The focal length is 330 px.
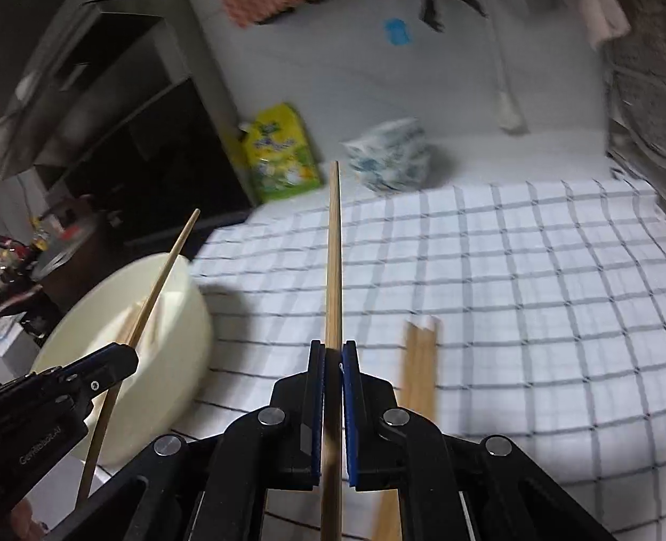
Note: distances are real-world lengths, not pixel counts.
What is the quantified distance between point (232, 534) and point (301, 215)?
18.15 inches

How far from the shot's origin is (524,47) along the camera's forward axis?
346mm

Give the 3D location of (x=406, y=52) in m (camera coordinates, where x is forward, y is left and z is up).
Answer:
(0.418, -0.114, 0.339)

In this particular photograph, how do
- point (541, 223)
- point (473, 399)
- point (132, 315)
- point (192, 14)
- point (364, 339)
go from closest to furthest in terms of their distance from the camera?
point (473, 399) → point (364, 339) → point (541, 223) → point (132, 315) → point (192, 14)

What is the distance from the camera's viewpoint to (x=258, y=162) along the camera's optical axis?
59.2cm

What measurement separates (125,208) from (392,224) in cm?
69.5

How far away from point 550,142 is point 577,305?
348 mm

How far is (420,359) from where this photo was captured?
9.46 inches

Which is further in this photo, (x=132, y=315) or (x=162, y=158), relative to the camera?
(x=162, y=158)

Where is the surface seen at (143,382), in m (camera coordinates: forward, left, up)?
(0.218, 0.150, -0.088)

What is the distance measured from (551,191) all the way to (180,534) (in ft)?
1.38

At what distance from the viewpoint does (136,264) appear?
0.40 meters

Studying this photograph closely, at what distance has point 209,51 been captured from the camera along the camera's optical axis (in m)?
0.49

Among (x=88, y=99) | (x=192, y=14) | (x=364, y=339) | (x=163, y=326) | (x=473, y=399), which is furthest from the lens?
(x=88, y=99)

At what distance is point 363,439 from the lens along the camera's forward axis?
0.240ft

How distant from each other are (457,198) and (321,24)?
357 mm

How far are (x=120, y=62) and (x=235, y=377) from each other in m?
0.64

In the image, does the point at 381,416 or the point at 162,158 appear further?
the point at 162,158

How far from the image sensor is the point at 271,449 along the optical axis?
69 millimetres

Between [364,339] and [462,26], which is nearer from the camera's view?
[364,339]

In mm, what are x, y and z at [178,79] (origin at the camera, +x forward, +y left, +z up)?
(461, 270, 339)

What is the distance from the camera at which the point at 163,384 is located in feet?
0.78

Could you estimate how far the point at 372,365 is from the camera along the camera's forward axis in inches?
10.01
